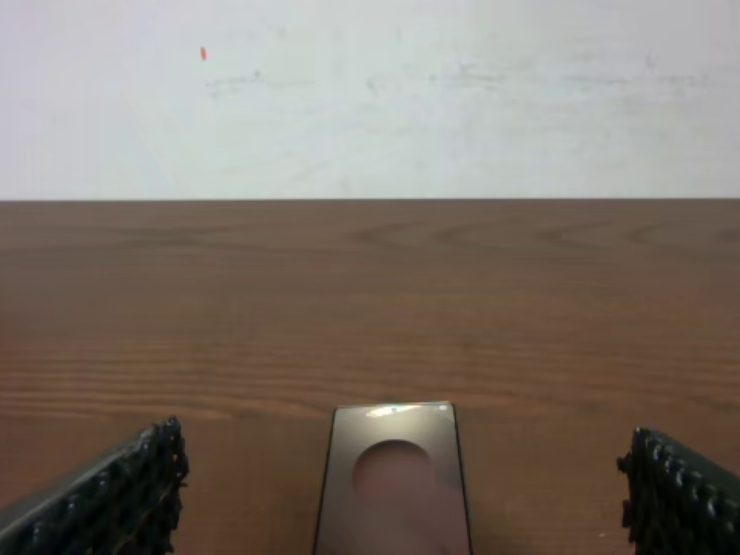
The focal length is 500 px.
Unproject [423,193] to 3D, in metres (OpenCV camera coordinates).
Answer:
(0.066, -0.103, 0.611)

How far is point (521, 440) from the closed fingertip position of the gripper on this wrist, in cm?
23.0

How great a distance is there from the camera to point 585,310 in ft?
1.330

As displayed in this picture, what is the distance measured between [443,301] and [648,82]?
0.362 metres

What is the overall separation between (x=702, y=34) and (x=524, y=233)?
291 mm

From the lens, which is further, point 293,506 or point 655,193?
point 655,193

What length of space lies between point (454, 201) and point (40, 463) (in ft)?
1.521

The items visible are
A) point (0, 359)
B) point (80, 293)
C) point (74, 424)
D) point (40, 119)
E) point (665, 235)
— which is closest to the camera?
point (74, 424)

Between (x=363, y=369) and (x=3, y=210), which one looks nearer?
(x=363, y=369)

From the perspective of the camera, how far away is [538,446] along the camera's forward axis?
0.961 ft

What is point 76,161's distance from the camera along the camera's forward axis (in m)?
0.605

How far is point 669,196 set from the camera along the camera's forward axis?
0.604m

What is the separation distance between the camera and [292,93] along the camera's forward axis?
0.554 m

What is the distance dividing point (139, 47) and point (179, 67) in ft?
0.135

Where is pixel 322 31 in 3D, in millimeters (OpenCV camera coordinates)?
(-47, -253, 521)

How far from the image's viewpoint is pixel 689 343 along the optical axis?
364 millimetres

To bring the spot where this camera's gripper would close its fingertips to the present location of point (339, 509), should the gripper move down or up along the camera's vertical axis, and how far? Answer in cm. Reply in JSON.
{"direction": "down", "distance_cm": 8.9}

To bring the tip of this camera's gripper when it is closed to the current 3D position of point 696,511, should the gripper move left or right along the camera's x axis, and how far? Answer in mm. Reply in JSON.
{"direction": "right", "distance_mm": 40}

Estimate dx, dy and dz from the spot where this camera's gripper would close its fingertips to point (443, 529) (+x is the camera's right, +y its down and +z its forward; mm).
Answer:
(30, 95, 158)

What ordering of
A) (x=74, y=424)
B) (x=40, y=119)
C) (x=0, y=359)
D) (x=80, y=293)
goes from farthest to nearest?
(x=40, y=119) → (x=80, y=293) → (x=0, y=359) → (x=74, y=424)

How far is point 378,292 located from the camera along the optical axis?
0.443 metres

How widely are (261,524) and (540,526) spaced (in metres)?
0.144

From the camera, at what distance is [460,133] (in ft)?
1.876

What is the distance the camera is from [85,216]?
1.954ft

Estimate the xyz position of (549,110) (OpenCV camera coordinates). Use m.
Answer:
(0.205, -0.191, 0.553)

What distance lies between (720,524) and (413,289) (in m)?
0.381
